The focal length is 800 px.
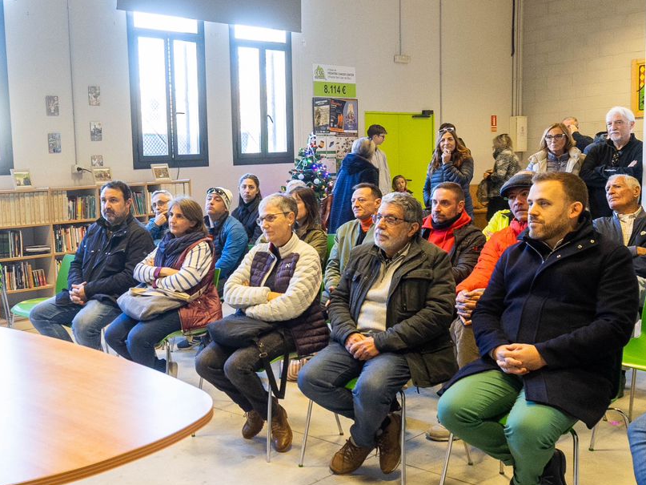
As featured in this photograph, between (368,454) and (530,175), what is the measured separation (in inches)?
76.0

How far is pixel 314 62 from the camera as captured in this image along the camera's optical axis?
31.9 ft

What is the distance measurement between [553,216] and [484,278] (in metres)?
1.11

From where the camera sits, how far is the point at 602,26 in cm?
1230

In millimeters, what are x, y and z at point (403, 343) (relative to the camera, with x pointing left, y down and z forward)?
(-305, 418, 3389)

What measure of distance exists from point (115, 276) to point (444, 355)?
206cm

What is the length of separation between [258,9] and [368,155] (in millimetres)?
2541

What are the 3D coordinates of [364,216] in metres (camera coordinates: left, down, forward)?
(-0.20, -0.14, 4.73)

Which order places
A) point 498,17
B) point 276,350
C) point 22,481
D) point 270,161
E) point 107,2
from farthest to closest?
point 498,17
point 270,161
point 107,2
point 276,350
point 22,481

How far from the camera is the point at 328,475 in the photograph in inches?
140

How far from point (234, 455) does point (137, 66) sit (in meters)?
5.06

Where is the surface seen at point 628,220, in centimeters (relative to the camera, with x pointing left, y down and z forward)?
(-167, -11, 501)

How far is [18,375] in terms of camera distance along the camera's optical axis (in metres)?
2.35

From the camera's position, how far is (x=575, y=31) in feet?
41.2

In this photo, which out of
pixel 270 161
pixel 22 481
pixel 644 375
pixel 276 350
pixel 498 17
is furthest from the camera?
pixel 498 17

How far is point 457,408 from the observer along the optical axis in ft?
9.88

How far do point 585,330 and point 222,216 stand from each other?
9.65ft

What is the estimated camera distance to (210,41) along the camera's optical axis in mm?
8553

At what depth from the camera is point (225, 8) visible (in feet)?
27.7

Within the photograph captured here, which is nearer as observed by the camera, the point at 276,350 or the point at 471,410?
the point at 471,410

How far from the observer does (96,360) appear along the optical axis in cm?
253

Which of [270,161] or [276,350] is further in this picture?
[270,161]

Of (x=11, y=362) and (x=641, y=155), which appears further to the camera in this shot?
(x=641, y=155)
